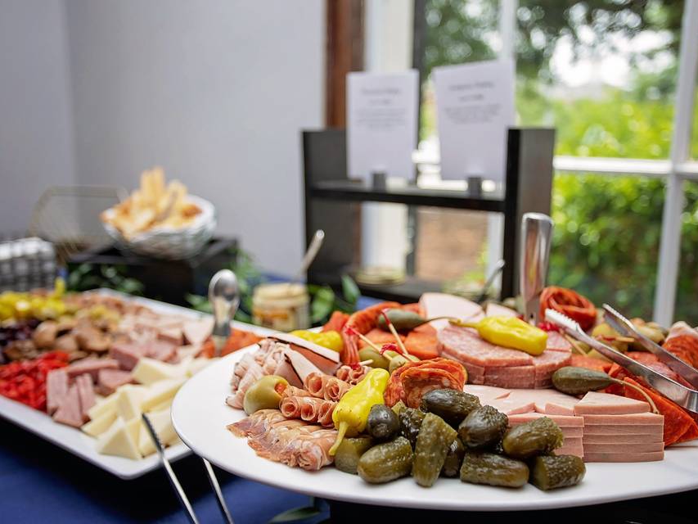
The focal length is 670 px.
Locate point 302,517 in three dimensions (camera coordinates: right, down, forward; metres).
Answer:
(-0.07, 0.36, 0.93)

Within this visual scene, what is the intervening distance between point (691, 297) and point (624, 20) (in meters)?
1.00

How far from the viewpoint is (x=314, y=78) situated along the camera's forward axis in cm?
298

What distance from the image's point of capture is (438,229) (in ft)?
9.68

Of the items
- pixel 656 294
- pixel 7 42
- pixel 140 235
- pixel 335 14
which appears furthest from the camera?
pixel 7 42

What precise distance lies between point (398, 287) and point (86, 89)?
3.34 m

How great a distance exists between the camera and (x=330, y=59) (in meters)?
2.85

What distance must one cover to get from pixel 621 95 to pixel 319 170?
3.96 feet

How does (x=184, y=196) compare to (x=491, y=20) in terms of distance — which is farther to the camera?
(x=491, y=20)

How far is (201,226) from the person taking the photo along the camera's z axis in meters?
1.96

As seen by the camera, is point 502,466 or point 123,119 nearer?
point 502,466

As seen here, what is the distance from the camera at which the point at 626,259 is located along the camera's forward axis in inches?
96.1

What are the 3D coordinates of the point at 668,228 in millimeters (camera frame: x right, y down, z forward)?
(1080, -115, 2227)

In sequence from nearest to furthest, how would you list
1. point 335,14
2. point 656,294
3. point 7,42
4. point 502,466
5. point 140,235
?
point 502,466
point 140,235
point 656,294
point 335,14
point 7,42

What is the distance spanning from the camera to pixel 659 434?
0.64 meters

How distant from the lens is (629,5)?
2.30 meters

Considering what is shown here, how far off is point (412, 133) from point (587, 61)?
1.11 metres

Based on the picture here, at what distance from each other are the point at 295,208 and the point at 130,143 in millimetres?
1501

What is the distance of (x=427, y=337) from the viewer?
0.89 metres

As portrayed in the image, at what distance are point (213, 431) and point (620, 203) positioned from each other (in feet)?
6.87

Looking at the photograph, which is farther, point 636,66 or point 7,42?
point 7,42

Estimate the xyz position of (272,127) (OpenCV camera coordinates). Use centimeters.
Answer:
(-37, -65, 322)

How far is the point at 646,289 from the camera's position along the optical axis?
7.87ft
